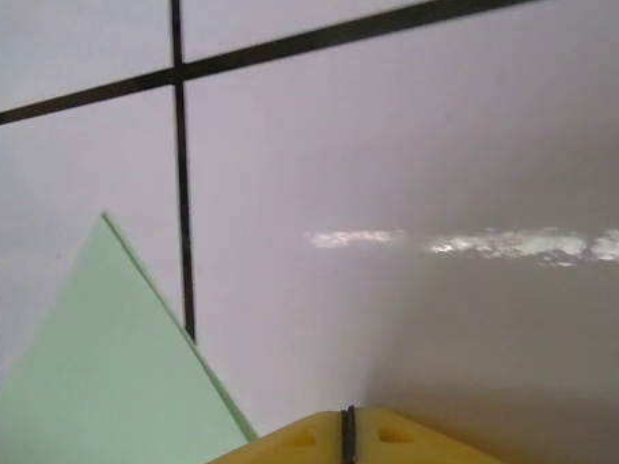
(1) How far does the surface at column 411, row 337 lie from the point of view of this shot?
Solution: about 9.1 centimetres
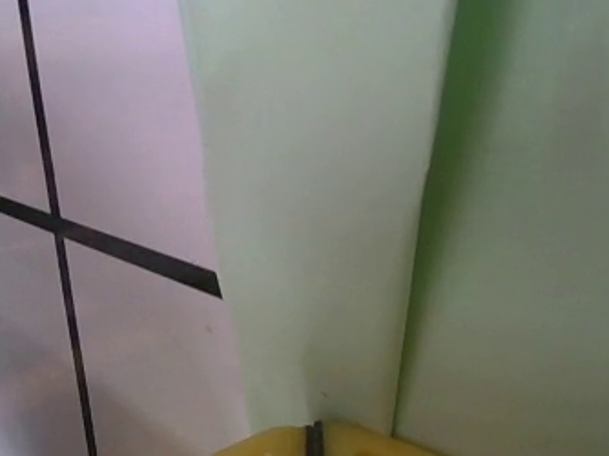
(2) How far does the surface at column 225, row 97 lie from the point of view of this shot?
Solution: about 9.2 centimetres
